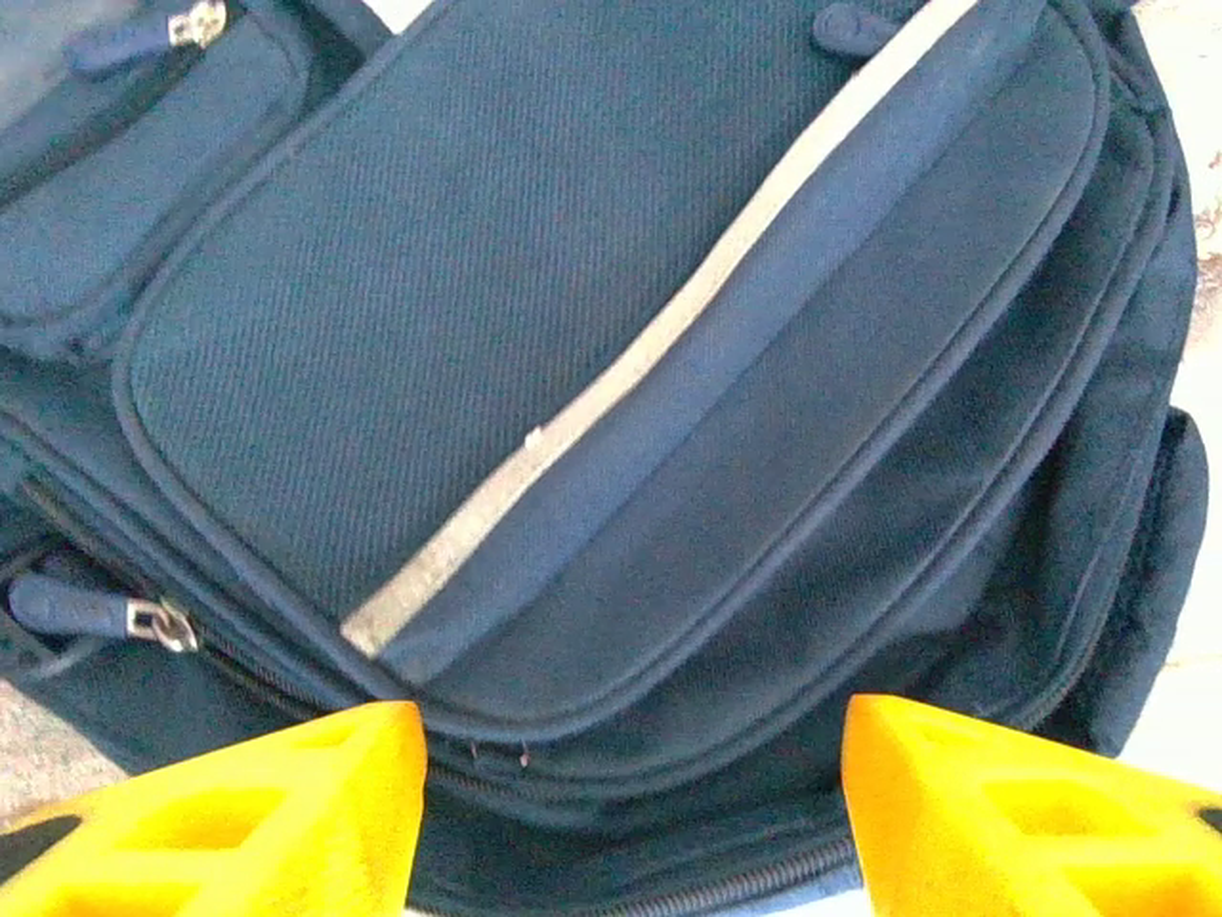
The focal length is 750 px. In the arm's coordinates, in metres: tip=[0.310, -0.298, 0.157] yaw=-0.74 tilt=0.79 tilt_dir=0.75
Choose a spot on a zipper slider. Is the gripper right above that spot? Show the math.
Zipper slider: at (100, 52)
Spot straight below the gripper: (605, 733)
Error right in the image: about -0.138 m
Error up in the image: about 0.172 m
Image right, in the arm's axes = (cos(yaw), sin(yaw)) = (cos(-0.74), sin(-0.74)) = (0.738, -0.674)
Image up, in the arm's axes = (-sin(yaw), cos(yaw)) = (0.674, 0.738)
Move = error right * image right + error up * image up = -0.138 * (0.738, -0.674) + 0.172 * (0.674, 0.738) = (0.014, 0.220) m
Target = tip + move = (0.310, -0.298) + (0.014, 0.220) = (0.324, -0.078) m
Distance to move = sqrt(0.014^2 + 0.220^2) = 0.220 m
Lined up (within 0.02 m)? 0.220 >= 0.02, so no
